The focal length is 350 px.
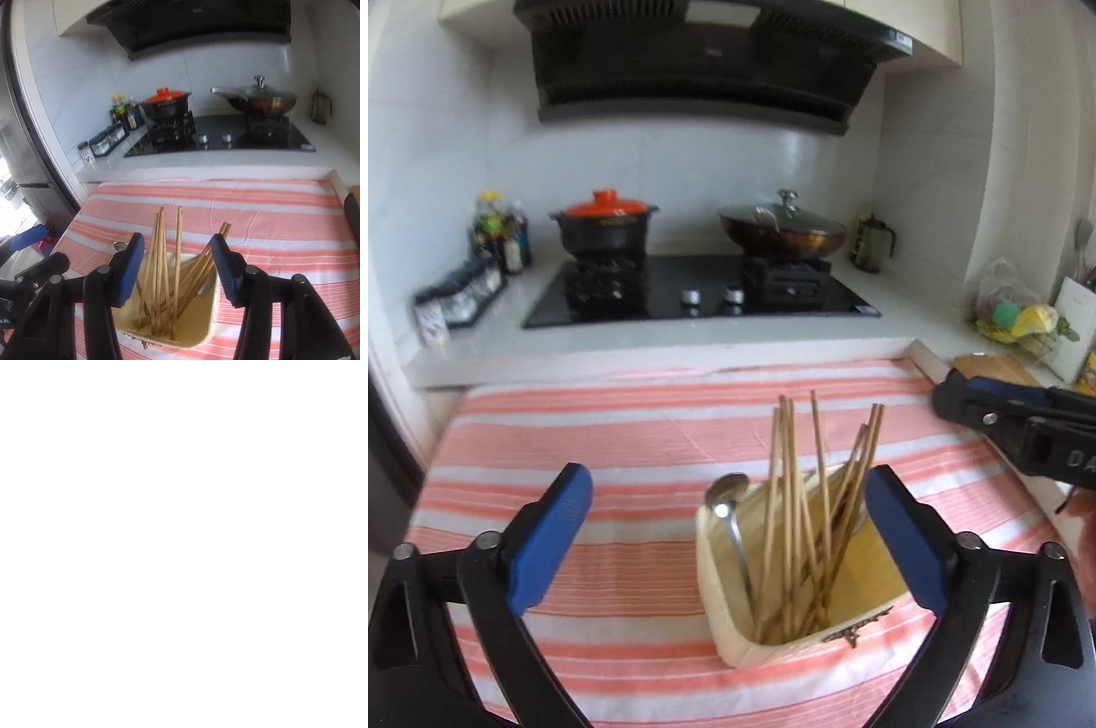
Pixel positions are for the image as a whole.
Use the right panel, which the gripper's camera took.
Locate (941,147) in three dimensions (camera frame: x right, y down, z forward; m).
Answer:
(0.592, -0.608, 0.697)

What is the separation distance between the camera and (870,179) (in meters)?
1.028

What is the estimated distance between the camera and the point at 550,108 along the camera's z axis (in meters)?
0.627

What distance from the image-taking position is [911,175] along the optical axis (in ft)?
2.772

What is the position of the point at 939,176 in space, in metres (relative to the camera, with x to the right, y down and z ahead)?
(0.585, -0.527, 0.741)

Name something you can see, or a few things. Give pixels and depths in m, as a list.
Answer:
- cream holder (729, 627): 0.166 m
- metal spoon (727, 505): 0.228 m
- striped tablecloth (618, 426): 0.461 m

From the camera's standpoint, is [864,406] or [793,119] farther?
[793,119]

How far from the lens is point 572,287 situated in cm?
68.8

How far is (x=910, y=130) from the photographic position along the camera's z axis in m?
0.795

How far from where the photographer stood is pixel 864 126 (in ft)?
3.013

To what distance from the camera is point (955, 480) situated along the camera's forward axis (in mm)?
409

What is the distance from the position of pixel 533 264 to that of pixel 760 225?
695 millimetres

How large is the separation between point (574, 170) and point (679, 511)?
3.131 feet

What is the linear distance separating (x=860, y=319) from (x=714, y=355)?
1.145ft

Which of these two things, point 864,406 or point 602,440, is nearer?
point 602,440

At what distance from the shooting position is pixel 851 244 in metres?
1.134

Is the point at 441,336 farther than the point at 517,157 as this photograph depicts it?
No

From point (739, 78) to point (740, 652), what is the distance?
1050 mm
